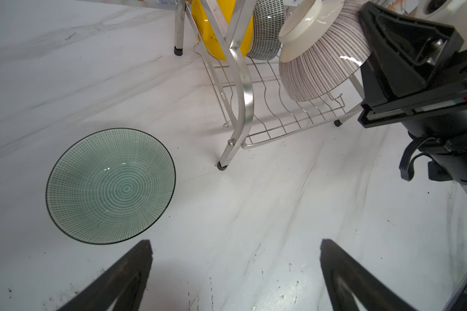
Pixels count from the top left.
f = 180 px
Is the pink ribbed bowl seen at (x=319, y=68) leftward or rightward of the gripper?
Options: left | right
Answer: right
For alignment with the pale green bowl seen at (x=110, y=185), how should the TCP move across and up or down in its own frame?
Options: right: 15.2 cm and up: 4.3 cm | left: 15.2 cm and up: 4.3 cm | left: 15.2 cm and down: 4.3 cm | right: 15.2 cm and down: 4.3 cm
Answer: left: 15.2 cm and down: 4.3 cm
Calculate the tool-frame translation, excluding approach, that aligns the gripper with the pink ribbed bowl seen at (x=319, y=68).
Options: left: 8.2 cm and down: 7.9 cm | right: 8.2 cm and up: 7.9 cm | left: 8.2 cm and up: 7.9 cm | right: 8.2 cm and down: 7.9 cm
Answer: right: 8.2 cm and up: 7.9 cm
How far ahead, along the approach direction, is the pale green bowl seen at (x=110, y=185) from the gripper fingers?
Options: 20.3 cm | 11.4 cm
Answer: 11.4 cm
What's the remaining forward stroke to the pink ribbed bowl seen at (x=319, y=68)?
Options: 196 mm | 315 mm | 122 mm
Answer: 122 mm
